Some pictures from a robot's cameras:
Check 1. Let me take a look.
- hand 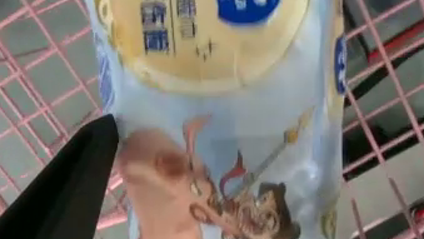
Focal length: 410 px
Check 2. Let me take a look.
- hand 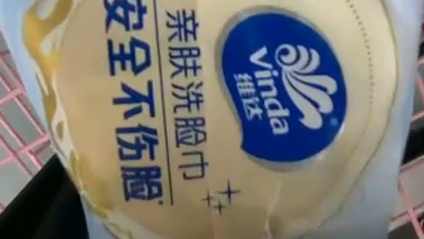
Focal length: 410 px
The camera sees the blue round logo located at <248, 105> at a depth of 72 mm.
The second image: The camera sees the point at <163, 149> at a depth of 75 mm.
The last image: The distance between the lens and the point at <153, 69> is 72 mm.
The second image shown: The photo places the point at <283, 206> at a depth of 75 mm.
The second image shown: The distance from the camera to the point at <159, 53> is 72 mm.
